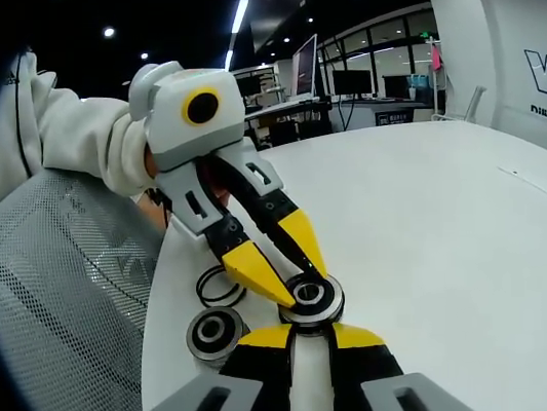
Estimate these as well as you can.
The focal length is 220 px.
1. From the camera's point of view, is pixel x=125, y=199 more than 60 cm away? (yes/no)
no
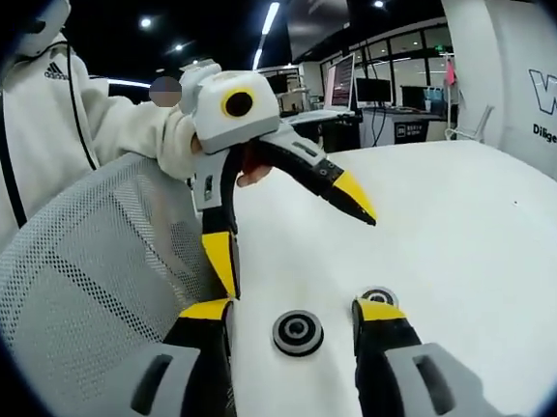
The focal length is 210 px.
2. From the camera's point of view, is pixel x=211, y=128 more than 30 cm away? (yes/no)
no
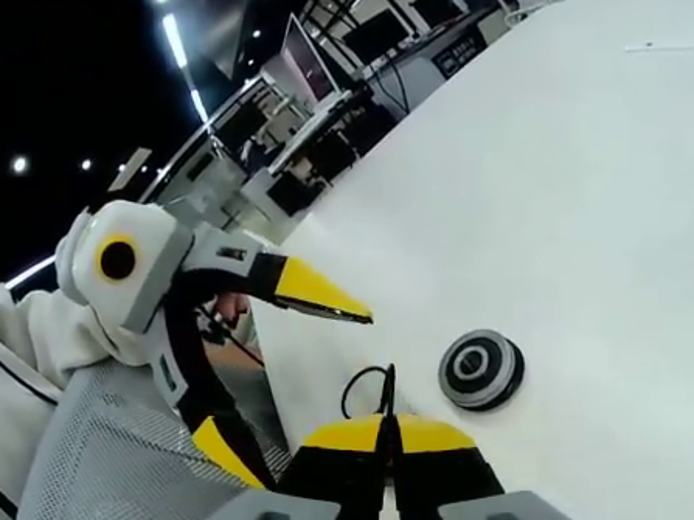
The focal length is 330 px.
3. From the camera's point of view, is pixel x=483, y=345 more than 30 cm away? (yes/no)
no
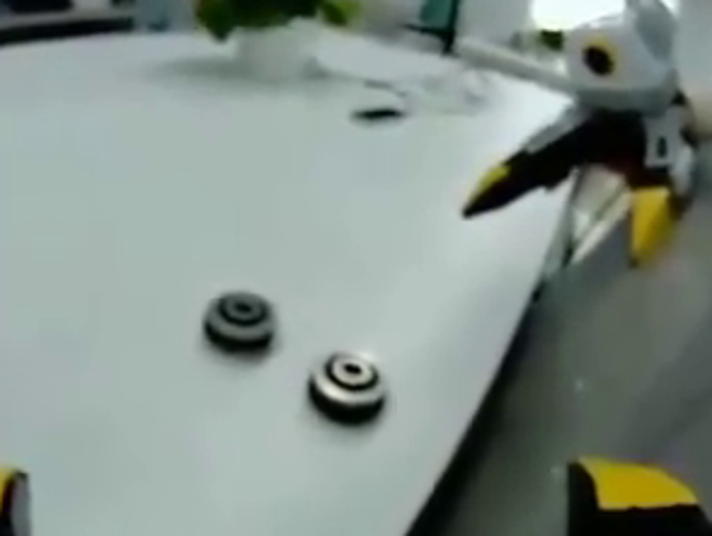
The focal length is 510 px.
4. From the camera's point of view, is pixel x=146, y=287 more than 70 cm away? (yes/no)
no
